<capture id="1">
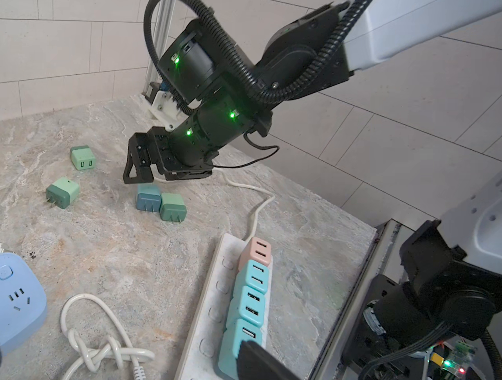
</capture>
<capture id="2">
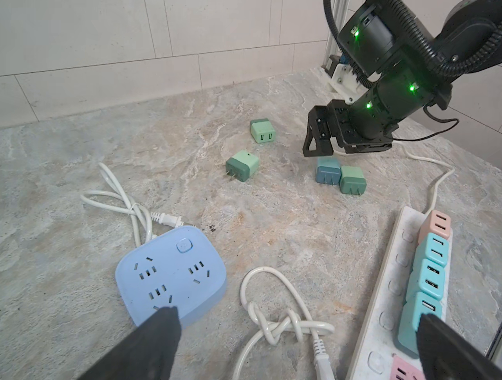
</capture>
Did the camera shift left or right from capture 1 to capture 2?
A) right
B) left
B
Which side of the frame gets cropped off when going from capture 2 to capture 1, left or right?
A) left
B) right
A
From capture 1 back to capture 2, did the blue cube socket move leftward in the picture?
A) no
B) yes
A
